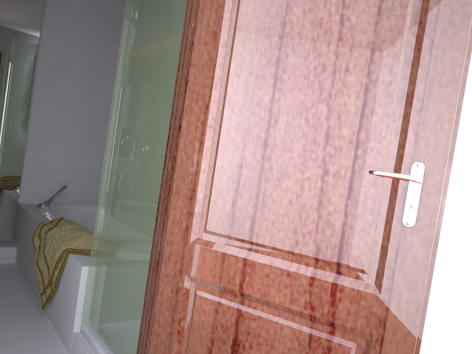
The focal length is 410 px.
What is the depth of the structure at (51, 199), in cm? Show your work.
Endpoints: (38, 207), (66, 187)
True span ≈ 28.8 cm
Span in the image = √((66 - 38)² + (207 - 187)²) = 34 px
Depth = focal length × true span / span in the image = 410 × 28.8 / 34 = 347.3 cm
